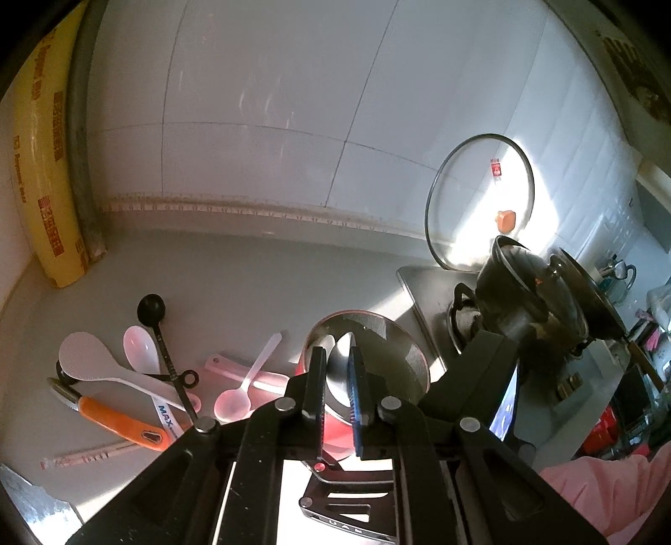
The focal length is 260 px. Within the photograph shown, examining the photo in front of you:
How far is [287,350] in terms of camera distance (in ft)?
0.98

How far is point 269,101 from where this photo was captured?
0.29 metres

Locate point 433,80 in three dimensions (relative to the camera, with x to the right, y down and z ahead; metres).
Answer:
(0.159, -0.331, 0.292)

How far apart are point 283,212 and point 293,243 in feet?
0.19

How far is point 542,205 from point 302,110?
2.123 ft

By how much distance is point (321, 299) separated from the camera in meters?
0.38

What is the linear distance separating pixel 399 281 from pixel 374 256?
0.07 metres

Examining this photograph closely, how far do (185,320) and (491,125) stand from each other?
60.1cm

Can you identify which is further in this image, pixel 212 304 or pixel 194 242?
pixel 194 242

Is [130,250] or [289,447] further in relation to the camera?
[130,250]

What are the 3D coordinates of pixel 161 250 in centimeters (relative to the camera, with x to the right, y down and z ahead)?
(-28.0, -6.0, 34.8)

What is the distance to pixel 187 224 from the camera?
1.270 ft

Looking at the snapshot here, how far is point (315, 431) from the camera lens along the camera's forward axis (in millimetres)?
69

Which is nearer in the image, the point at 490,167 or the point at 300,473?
the point at 300,473

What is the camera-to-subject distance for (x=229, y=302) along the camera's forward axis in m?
0.32

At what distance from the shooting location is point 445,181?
17.25 inches

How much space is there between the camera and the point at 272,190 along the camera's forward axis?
40.2cm
